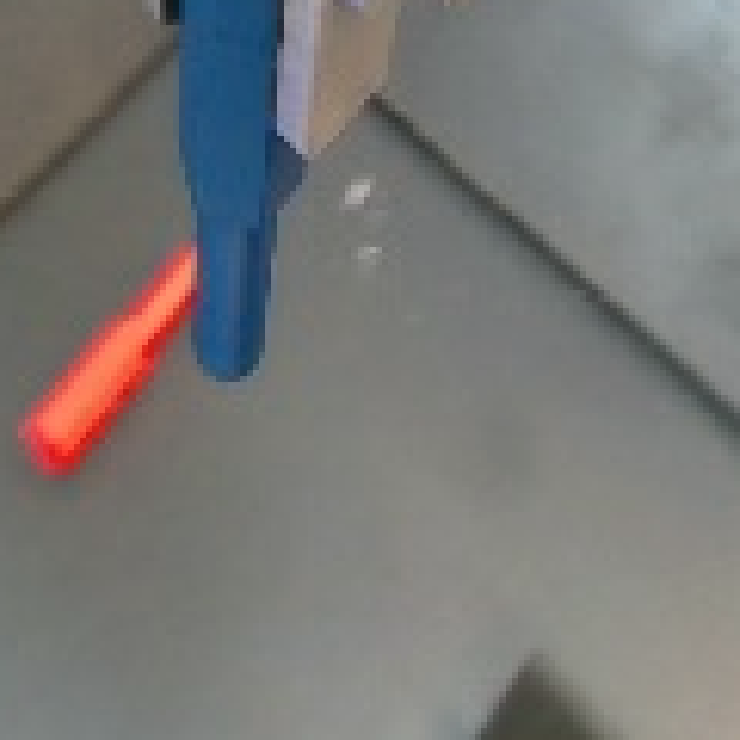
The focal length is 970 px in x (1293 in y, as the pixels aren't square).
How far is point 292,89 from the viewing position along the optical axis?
0.141 meters

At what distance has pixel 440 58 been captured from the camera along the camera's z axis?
49.4 centimetres

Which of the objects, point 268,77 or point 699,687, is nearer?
point 268,77

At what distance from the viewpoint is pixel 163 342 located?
42.8 centimetres

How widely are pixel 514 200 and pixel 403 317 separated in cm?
7.6

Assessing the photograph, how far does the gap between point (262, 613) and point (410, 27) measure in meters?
0.236

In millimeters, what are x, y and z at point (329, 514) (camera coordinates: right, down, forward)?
(-18, 45, 417)

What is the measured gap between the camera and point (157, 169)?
0.469m

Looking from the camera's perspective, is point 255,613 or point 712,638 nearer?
point 255,613

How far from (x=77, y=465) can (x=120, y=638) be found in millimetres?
60

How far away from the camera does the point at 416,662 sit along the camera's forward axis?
40.0cm

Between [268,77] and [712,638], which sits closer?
[268,77]

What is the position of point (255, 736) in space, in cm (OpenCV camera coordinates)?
(-4.4, 10.4, 37.7)

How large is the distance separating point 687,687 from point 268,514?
6.76 inches

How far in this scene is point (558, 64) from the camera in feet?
1.558

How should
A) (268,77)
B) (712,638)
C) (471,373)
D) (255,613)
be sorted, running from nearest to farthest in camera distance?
(268,77) < (255,613) < (712,638) < (471,373)

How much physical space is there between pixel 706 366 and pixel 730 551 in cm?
6.2

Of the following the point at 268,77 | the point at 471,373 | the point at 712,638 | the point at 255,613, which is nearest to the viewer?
the point at 268,77

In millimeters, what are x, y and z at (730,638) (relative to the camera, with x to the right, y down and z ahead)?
(142, 79, 430)

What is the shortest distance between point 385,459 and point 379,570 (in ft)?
0.124

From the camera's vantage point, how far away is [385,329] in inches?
18.00

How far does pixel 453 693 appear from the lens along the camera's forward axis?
1.308ft

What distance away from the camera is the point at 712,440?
465mm
